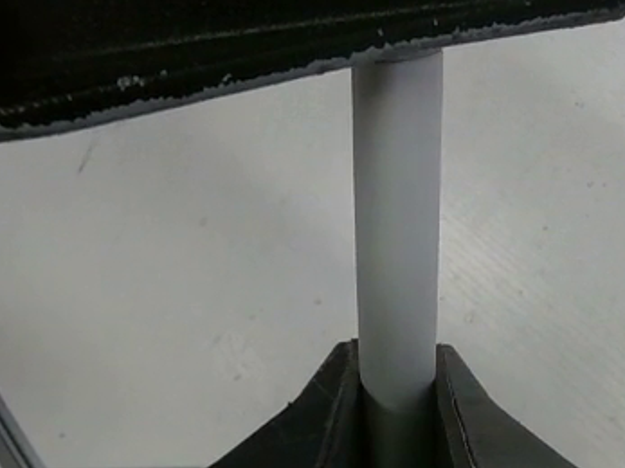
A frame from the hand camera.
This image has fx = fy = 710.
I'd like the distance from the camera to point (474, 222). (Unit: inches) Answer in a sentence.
The depth of point (474, 222) is 13.6 in.
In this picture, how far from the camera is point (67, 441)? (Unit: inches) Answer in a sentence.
From the lens, point (67, 441) is about 15.1 in away.
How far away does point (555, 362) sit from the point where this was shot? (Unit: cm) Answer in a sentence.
The z-distance from the camera to point (555, 362) is 30.9 cm.
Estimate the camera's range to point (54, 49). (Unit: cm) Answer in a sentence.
In camera coordinates, point (54, 49) has a depth of 7.0 cm.
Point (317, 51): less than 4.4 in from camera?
Yes.
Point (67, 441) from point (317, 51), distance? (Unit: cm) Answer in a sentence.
Point (67, 441) and point (317, 51) are 35.9 cm apart.
